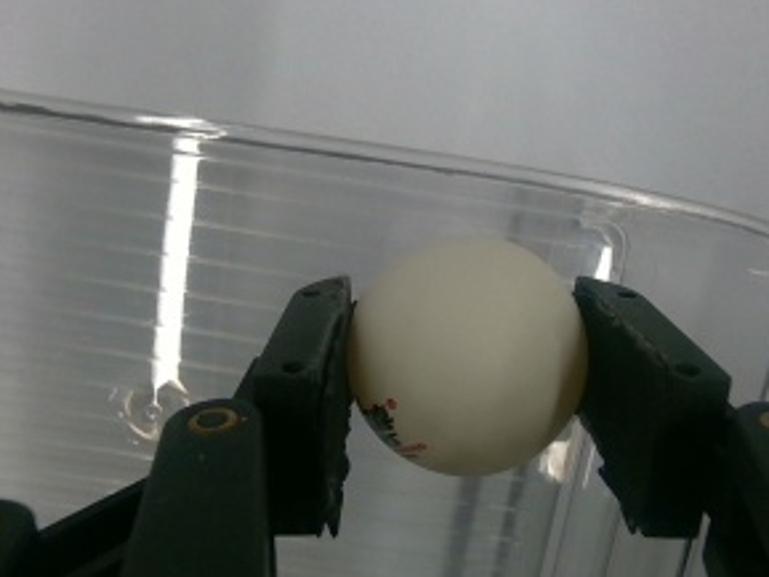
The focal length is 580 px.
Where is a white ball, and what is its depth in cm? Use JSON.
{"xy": [469, 357], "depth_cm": 7.1}
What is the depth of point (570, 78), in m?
0.160
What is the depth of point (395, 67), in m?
0.159
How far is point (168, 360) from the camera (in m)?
0.175
